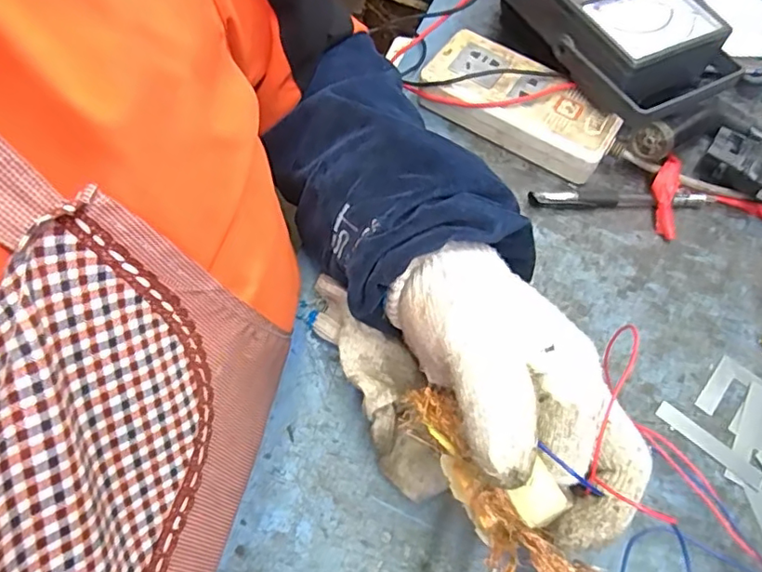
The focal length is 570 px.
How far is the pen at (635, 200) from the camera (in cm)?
41.3
